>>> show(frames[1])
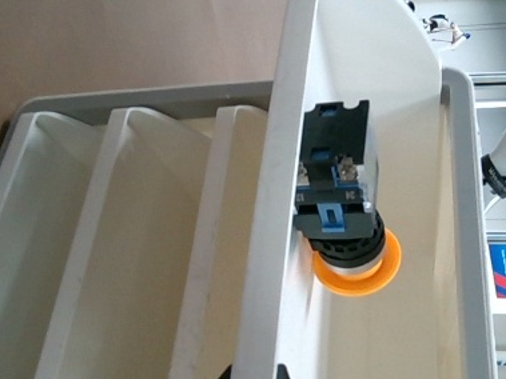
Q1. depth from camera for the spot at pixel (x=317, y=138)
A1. 7.5 inches

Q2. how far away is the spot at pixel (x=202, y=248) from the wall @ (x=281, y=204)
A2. 4.5 inches

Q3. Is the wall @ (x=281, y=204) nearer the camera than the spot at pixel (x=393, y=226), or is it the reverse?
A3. the wall @ (x=281, y=204)

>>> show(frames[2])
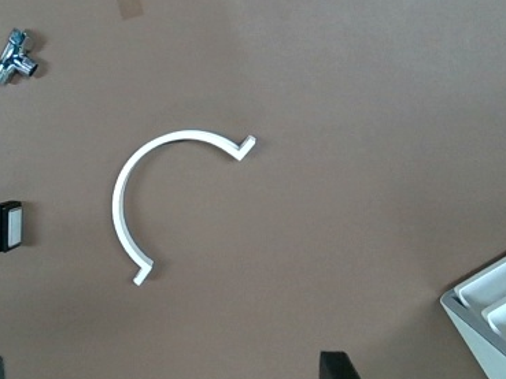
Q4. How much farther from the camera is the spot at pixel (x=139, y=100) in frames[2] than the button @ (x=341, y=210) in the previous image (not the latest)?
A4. 14.0 inches

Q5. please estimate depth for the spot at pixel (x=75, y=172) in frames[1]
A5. 14.2 inches

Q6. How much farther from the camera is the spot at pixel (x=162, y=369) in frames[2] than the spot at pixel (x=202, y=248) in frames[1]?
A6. 13.1 inches

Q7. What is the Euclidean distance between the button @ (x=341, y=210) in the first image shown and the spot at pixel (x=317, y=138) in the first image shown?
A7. 1.2 inches

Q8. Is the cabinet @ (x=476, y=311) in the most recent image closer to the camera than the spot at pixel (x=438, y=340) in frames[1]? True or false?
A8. false

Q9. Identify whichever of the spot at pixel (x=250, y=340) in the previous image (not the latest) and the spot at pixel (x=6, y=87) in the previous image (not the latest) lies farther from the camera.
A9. the spot at pixel (x=6, y=87) in the previous image (not the latest)

